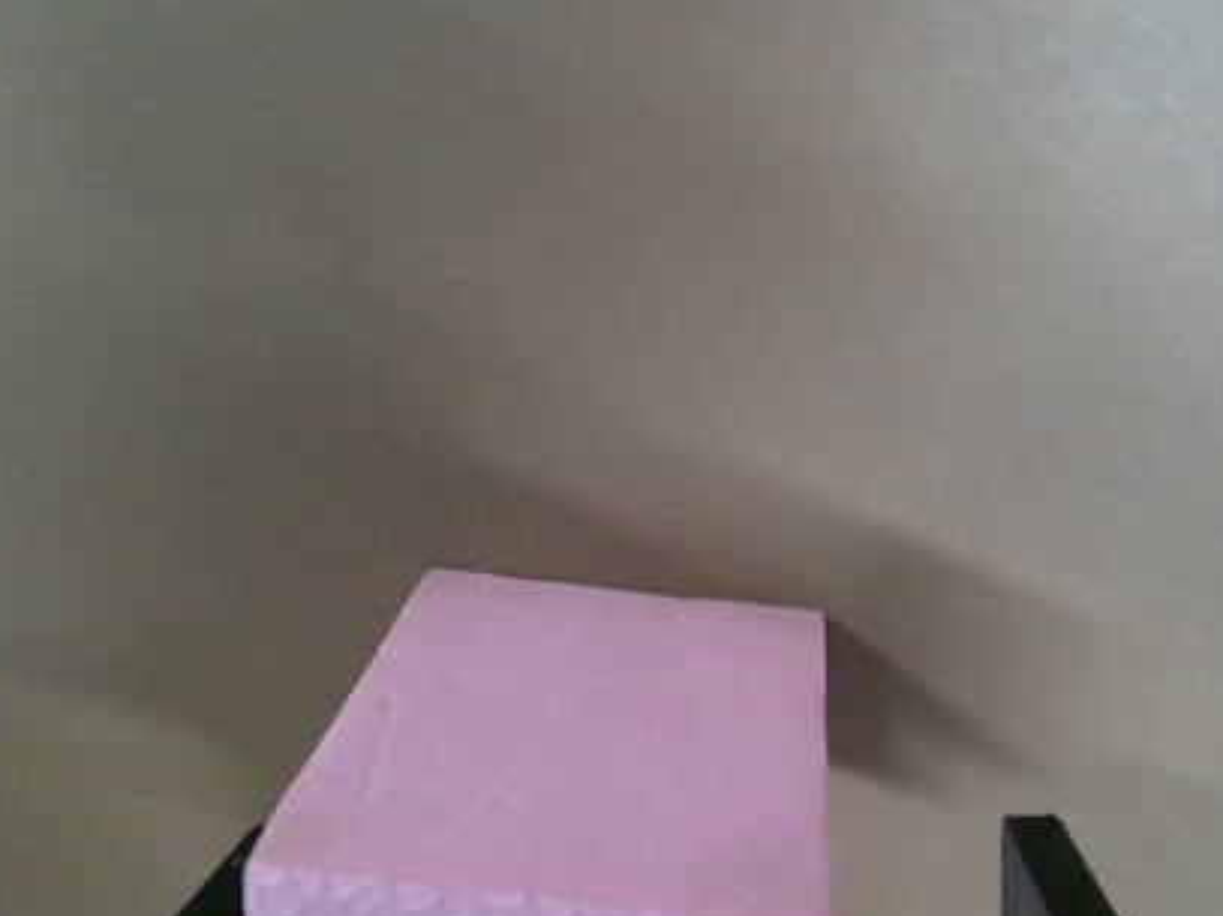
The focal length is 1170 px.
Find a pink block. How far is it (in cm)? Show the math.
Position in the image: (536, 878)
Opposite edges: (256, 848), (824, 848)
Size in the image = 824 − 256 = 568 px
Physical size ≈ 5.8 cm
Depth = focal length × physical size ÷ size in the image = 1170 × 5.8 ÷ 568 = 11.9 cm
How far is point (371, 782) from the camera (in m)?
0.13
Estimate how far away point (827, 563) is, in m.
0.17
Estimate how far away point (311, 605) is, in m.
0.18
